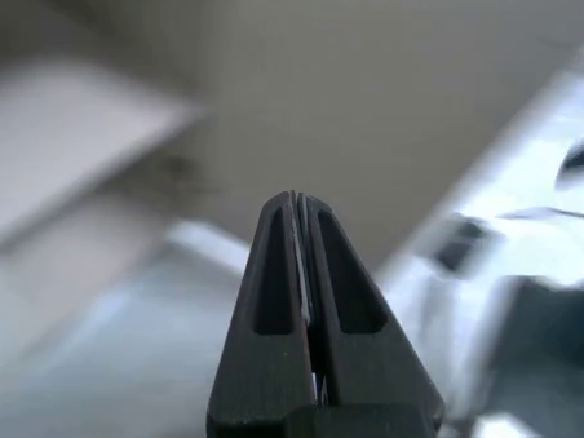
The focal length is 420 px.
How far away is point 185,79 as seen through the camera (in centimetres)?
62.7

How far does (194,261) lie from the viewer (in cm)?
89.9

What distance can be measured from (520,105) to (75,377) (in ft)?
2.555

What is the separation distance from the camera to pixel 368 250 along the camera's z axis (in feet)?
2.258

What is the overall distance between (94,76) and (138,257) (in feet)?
1.035

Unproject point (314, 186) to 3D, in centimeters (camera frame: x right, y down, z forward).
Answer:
(3.2, -4.9, 64.1)

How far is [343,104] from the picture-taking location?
1.755 feet

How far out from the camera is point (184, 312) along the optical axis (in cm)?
83.6

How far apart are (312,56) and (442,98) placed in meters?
0.159

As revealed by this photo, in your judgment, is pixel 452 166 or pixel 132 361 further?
pixel 132 361

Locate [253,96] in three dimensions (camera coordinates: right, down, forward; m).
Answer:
(-0.054, -0.169, 0.579)

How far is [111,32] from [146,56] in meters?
0.068

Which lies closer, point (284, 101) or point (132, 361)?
point (284, 101)

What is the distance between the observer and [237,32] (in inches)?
20.84

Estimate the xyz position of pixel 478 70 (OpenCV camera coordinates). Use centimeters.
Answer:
(19.3, -15.5, 45.2)

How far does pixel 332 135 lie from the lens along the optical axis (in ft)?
1.867

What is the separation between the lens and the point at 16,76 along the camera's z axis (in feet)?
1.812

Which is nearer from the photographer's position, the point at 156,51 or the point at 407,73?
the point at 407,73

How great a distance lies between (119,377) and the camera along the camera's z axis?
73.2 cm

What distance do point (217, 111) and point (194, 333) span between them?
0.443 m

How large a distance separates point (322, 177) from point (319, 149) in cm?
4.8
